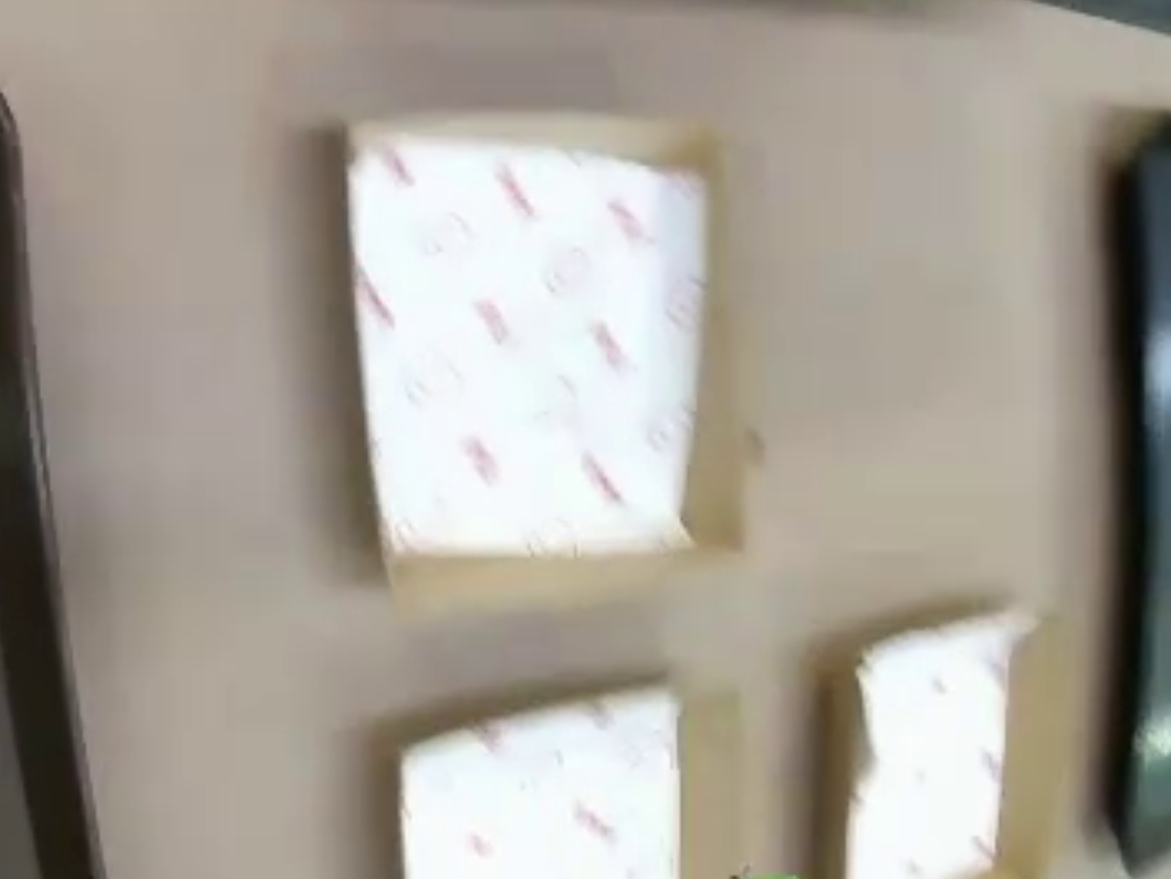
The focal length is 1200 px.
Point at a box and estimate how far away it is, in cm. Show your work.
Position in the image: (532, 366)
Edges: (526, 118), (571, 603)
Span in the image = √((571 - 526)² + (603 - 118)²) = 487 px
Physical span ≈ 16.6 cm
Distance = focal length × physical span / span in the image = 1200 × 16.6 / 487 = 40.9 cm
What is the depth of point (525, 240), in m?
0.388
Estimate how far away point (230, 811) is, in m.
0.376
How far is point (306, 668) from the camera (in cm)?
38.1
